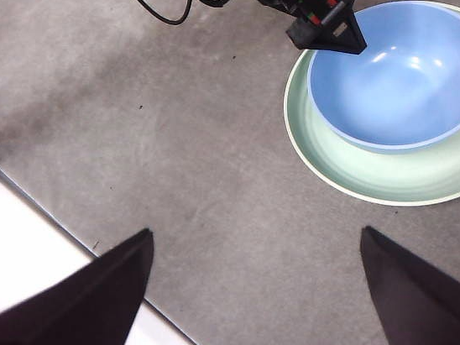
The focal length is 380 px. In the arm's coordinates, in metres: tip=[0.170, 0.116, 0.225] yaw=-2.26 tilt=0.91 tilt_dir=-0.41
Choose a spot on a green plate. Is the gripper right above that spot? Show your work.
Green plate: pixel (450, 169)
Going straight down, the gripper lands at: (342, 307)
Error right in the picture: about 0.096 m
Error up in the picture: about 0.102 m
Picture right, in the arm's axes = (cos(yaw), sin(yaw)) = (cos(-2.26), sin(-2.26)) = (-0.636, -0.772)
Picture up, in the arm's axes = (-sin(yaw), cos(yaw)) = (0.772, -0.636)
Move = error right * picture right + error up * picture up = 0.096 * (-0.636, -0.772) + 0.102 * (0.772, -0.636) = (0.018, -0.139) m
New position = tip + move = (0.170, 0.116) + (0.018, -0.139) = (0.188, -0.023) m
Length of the move = sqrt(0.018^2 + (-0.139)^2) = 0.140 m
Lined up (within 0.02 m)? 0.140 >= 0.02, so no
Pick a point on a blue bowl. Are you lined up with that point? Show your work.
Blue bowl: pixel (399, 96)
Going straight down, the gripper lands at: (342, 307)
Error right in the picture: about 0.070 m
Error up in the picture: about 0.177 m
Picture right, in the arm's axes = (cos(yaw), sin(yaw)) = (cos(-2.26), sin(-2.26)) = (-0.636, -0.772)
Picture up, in the arm's axes = (-sin(yaw), cos(yaw)) = (0.772, -0.636)
Move = error right * picture right + error up * picture up = 0.070 * (-0.636, -0.772) + 0.177 * (0.772, -0.636) = (0.092, -0.167) m
New position = tip + move = (0.170, 0.116) + (0.092, -0.167) = (0.262, -0.051) m
Length of the move = sqrt(0.092^2 + (-0.167)^2) = 0.191 m
Lined up (within 0.02 m)? 0.191 >= 0.02, so no
